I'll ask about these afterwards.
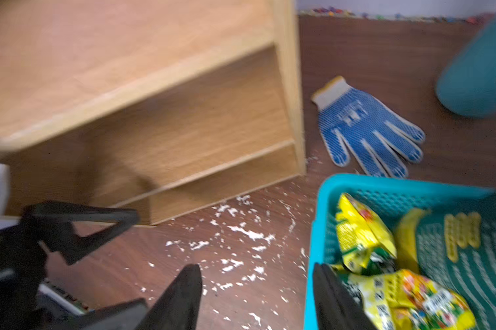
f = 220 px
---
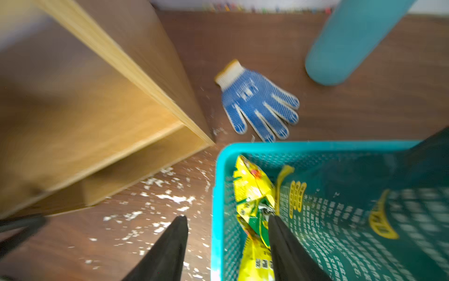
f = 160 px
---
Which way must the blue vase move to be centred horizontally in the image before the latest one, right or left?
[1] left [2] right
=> [1] left
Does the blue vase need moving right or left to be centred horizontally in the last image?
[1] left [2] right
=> [1] left
